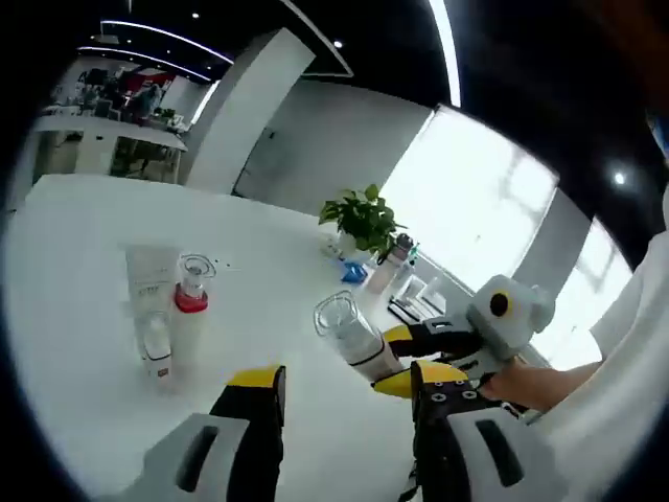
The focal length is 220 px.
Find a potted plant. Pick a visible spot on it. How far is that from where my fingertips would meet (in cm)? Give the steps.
Where the fingertips would meet: at (339, 350), depth ≈ 12.4 cm
Potted plant: at (363, 217), depth ≈ 92.2 cm
Forward = object depth - fingertip depth = 92.2 - 12.4 = 79.8 cm
Right of the fingertips ≈ 8.3 cm
Down from the fingertips ≈ -25.4 cm
Straight-line distance = √(forward² + right² + down²) = √(79.8² + 8.3² + (-25.4)²) = 84.2 cm
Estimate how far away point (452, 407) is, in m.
0.063
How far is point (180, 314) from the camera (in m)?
0.178
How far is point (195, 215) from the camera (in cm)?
58.7
